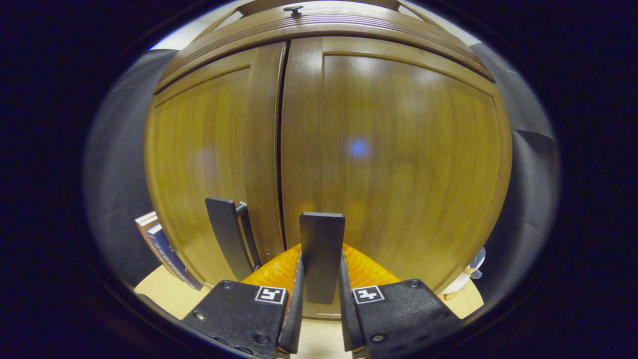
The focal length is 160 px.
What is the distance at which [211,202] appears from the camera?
103mm

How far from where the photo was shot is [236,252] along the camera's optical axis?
4.62 inches

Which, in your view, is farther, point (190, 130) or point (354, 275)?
point (190, 130)

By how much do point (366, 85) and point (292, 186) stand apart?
0.385 feet

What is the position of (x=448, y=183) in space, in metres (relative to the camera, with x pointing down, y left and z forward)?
(0.000, -0.124, 0.116)

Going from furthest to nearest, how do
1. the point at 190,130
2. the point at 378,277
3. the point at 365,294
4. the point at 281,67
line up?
the point at 190,130, the point at 281,67, the point at 378,277, the point at 365,294

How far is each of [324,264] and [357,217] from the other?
0.054m

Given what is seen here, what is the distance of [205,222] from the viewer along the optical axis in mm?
161

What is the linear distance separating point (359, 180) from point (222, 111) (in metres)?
0.152

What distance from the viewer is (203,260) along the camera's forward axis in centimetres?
19.3

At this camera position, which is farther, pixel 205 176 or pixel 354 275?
pixel 205 176

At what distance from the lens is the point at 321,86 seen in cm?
10.7

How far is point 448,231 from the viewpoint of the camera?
12.9cm

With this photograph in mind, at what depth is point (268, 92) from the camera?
0.369 ft

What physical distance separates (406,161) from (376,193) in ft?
0.134

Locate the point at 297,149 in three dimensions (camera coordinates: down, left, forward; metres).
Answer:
(-0.032, 0.019, 0.125)

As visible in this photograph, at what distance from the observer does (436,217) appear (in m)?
0.126

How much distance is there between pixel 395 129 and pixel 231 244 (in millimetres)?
178

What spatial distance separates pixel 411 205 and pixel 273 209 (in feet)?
0.422

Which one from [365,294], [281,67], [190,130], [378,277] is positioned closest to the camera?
[365,294]

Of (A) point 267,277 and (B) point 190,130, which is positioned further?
(B) point 190,130

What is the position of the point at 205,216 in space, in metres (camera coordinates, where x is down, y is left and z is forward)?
(0.047, 0.147, 0.158)

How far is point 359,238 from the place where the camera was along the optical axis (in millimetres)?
142
